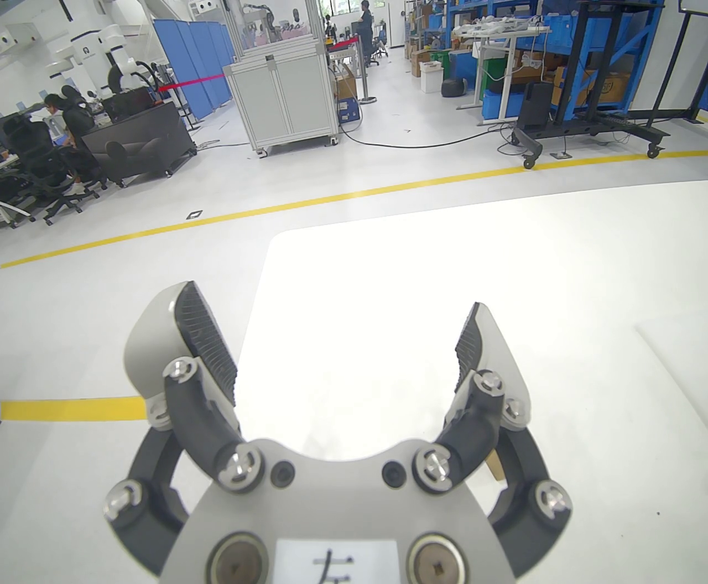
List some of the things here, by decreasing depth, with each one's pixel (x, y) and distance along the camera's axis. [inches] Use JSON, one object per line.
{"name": "blue folding partition", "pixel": [203, 39], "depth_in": 175.9}
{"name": "blue plastic bin", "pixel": [435, 21], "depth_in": 173.6}
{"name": "cardboard box", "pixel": [417, 57], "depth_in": 170.2}
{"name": "blue folding partition", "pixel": [173, 43], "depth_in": 159.1}
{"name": "green plastic bin", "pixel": [443, 57], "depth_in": 142.8}
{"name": "blue plastic bin", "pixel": [463, 66], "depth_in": 130.6}
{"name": "blue plastic bin", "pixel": [348, 110], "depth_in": 128.5}
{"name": "cardboard box", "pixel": [346, 88], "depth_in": 121.0}
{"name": "blue plastic bin", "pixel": [492, 101], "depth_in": 100.1}
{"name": "white desk", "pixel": [484, 37], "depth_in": 79.1}
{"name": "cardboard box", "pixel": [614, 88], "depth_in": 73.5}
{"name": "black wheeled stand", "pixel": [593, 121], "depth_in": 72.0}
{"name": "blue plastic bin", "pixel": [560, 38], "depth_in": 70.2}
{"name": "white desk", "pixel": [353, 329], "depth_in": 12.3}

